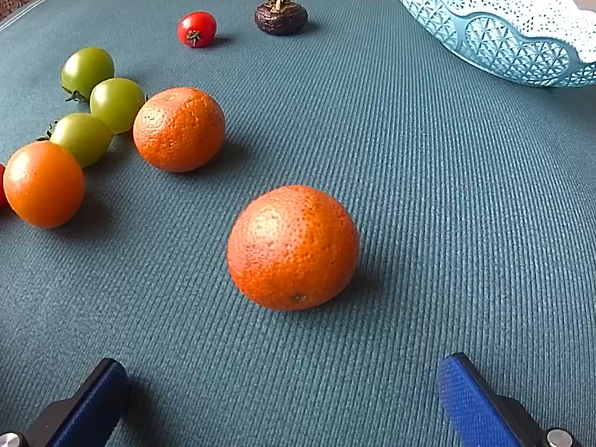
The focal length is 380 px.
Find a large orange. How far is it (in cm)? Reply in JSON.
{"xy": [294, 239], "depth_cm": 9.9}
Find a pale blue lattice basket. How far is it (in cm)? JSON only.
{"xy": [521, 33], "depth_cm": 15.0}
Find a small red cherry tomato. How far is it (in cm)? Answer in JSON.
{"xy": [198, 28], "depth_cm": 22.9}
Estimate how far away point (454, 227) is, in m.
0.14
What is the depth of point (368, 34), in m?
0.25
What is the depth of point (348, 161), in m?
0.17
